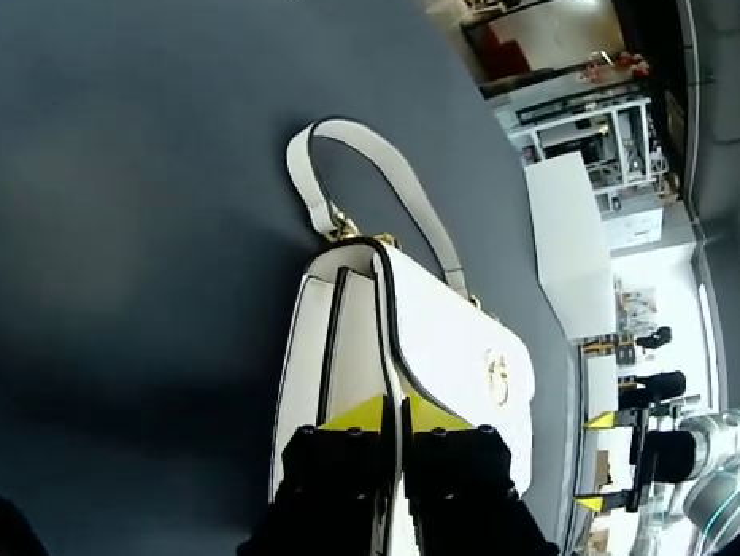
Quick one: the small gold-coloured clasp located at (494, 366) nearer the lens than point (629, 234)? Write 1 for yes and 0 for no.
1

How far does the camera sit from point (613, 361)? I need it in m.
1.299 metres, roughly.

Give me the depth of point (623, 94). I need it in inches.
Around 79.8 inches.

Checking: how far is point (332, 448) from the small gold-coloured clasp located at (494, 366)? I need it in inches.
I get 4.8 inches.

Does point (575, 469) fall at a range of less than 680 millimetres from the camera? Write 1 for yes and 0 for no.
0

